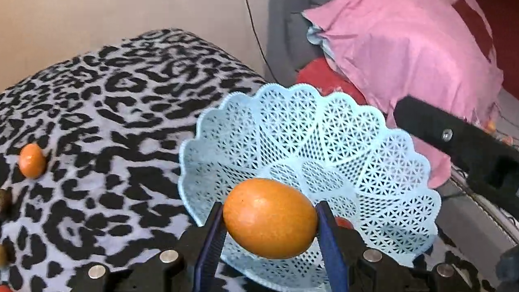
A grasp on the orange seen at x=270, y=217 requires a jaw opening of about 4.3 cm.
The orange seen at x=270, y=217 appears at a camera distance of 9.8 cm.
